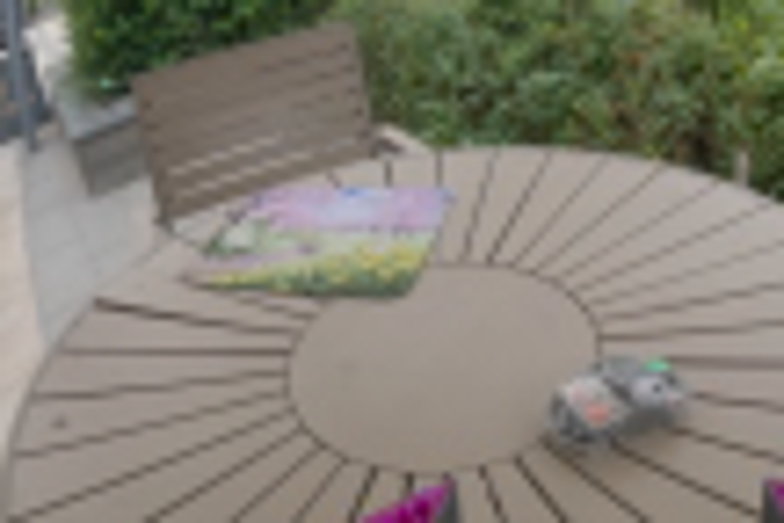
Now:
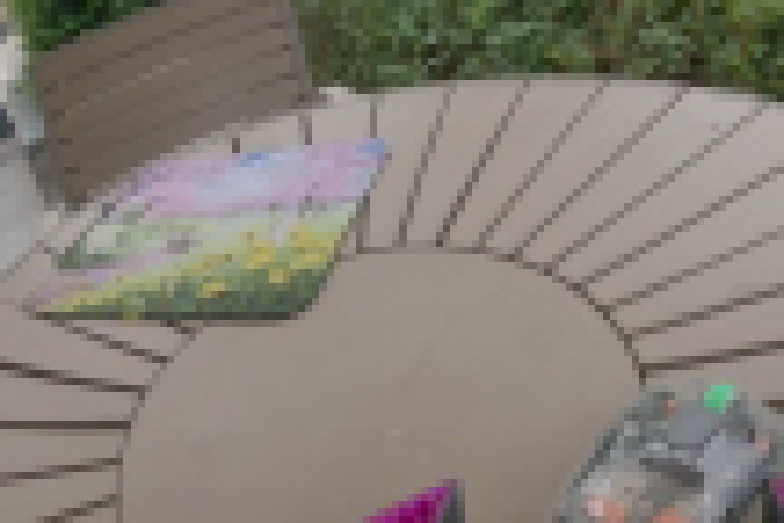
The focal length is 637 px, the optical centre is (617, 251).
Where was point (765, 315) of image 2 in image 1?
[681, 318]
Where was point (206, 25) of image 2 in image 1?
[287, 65]
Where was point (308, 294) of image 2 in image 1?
[406, 286]
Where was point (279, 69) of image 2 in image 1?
[347, 108]
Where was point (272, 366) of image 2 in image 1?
[386, 325]
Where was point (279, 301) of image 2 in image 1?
[388, 288]
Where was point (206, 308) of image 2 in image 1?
[336, 289]
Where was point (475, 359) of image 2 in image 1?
[511, 328]
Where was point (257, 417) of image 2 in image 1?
[380, 352]
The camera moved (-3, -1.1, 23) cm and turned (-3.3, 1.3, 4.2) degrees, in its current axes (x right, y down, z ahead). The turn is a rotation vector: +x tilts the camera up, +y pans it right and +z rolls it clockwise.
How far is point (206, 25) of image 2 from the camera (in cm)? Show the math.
Match in image 1: (287, 65)
Lens distortion: too large to triangulate
Estimated depth: about 85.0 cm
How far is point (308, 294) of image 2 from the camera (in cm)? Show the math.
Match in image 1: (406, 286)
Lens distortion: too large to triangulate
Estimated depth: about 32.7 cm
